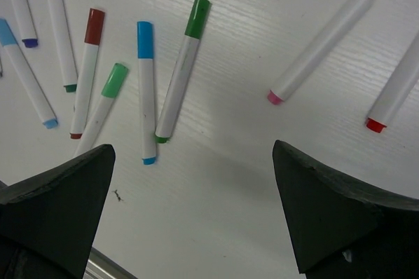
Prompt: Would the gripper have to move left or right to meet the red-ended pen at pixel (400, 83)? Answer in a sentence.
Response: To center on the red-ended pen at pixel (400, 83), the arm must translate right.

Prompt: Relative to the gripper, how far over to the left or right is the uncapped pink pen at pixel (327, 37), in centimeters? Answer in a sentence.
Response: The arm's lateral step to align the jaws with the uncapped pink pen at pixel (327, 37) is 9.2 cm to the right.

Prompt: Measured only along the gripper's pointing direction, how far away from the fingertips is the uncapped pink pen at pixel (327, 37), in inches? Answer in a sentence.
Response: Along the tool axis, the uncapped pink pen at pixel (327, 37) sits beyond the tool tip by 3.1 in.

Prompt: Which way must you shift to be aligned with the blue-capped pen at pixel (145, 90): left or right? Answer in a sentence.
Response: With respect to the fingers, the blue-capped pen at pixel (145, 90) is located on the left.

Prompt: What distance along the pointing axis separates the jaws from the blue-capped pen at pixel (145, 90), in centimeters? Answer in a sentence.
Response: The gripper's remaining advance to be level with the blue-capped pen at pixel (145, 90) is 8.6 cm.

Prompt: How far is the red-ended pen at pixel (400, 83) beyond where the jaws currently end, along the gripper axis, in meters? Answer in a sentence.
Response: The forward offset of the red-ended pen at pixel (400, 83) from the gripper's fingertips along the gripper's axis is 0.049 m.

